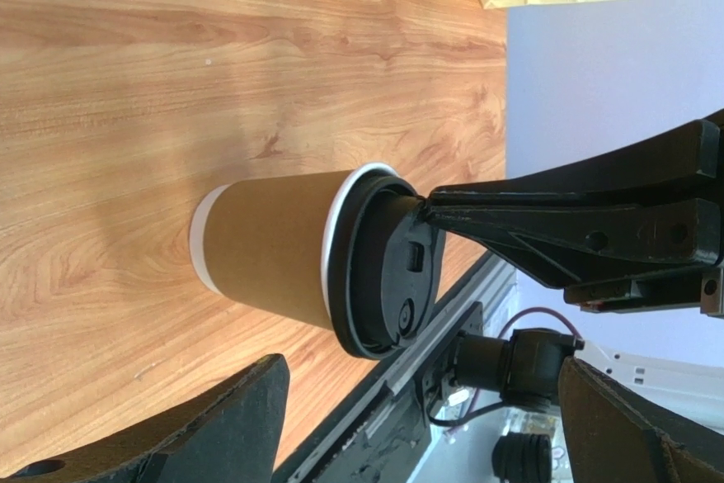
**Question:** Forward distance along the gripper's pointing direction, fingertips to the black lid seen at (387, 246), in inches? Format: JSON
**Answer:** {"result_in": 3.2}

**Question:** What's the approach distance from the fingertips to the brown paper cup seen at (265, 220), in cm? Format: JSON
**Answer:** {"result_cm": 10.2}

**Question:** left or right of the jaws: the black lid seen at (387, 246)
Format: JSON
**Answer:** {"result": "left"}

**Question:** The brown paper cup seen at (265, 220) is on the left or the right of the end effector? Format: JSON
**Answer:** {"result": "left"}

